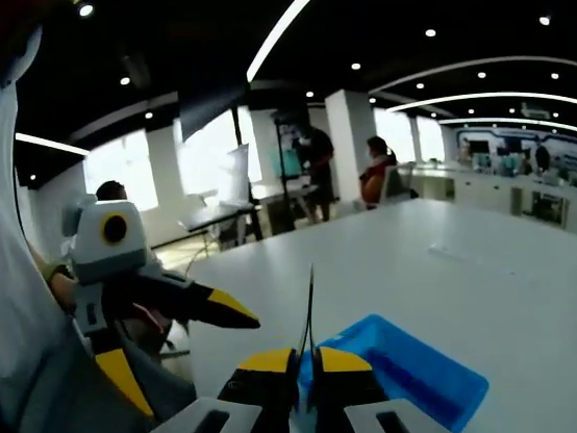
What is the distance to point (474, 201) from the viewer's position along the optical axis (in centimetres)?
176.8

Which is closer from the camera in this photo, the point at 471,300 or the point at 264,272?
the point at 471,300

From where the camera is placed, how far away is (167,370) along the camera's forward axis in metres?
0.197

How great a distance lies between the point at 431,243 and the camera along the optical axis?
50.9 cm

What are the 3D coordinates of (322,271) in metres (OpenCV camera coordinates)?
(0.075, 0.122, 0.478)

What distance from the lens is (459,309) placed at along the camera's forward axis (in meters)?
0.249

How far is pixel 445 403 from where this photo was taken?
0.116 meters

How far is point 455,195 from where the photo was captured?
2011 millimetres

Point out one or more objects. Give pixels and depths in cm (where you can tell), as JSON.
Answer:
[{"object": "tweezers", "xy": [308, 303]}, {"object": "container", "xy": [421, 376], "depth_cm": 15.8}]

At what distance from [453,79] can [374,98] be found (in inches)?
71.37

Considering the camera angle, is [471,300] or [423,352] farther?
[471,300]

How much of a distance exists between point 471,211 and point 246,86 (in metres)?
1.013

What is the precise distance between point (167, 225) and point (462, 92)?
6564 mm

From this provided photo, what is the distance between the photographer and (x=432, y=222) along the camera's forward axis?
0.675 meters

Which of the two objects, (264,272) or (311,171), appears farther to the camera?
(311,171)

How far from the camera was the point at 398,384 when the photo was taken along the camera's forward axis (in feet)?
0.545

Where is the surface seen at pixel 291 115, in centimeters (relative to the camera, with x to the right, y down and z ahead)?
(1.1, -89.7, 180.0)

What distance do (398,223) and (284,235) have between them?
1.348 feet
